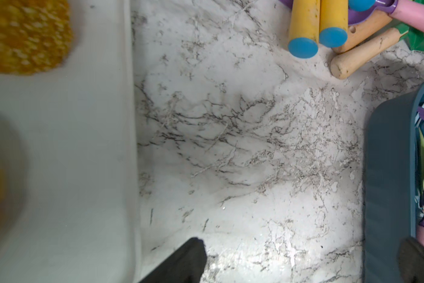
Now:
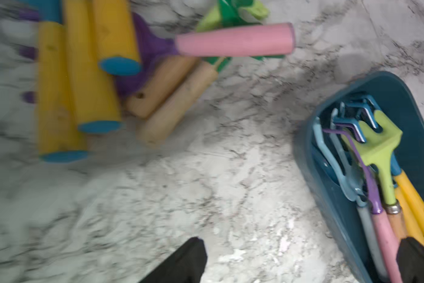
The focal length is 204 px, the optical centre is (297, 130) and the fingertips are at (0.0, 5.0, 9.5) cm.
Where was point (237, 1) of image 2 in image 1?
out of view
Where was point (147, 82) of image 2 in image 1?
[360, 23]
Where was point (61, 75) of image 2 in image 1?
out of view
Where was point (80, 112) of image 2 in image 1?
[333, 18]
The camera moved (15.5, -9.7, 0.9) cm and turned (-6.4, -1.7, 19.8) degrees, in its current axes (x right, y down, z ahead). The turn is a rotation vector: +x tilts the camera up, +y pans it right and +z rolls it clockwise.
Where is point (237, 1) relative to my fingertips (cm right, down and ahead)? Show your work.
Match in image 1: out of view, so can't triangulate
Depth by eye ≈ 19.4 cm
Right of the camera ≈ -5.7 cm
Down from the camera ≈ -11.6 cm
From the fingertips = (right, down, depth) - fingertips = (-5.7, -11.6, 19.4) - (0.0, 5.0, 9.5) = (-5.7, -16.6, 9.9) cm
Between the fingers? no
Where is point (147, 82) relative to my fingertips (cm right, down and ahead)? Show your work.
Match in image 1: (360, 23)
Lens distortion: small
Corrected for the turn = (360, 23) rotated by (6.4, 1.7, -19.8) degrees = (324, -26)
Shift in x = 324 - 147 = 177 px
Pixels from centre = 324 - 297 = 27 px
Depth = (focal length * move right - pixels from centre * move ahead) / shift = (204 * 15.5 - 27 * 0.9) / 177 = (3162 - 24.3) / 177 = 3137.7 / 177 = 17.7 cm
Right of the camera ≈ -13.0 cm
Down from the camera ≈ -3.9 cm
From the fingertips = (right, down, depth) - fingertips = (-13.0, -3.9, 17.7) - (0.0, 5.0, 9.5) = (-13.0, -8.9, 8.2) cm
Between the fingers? no
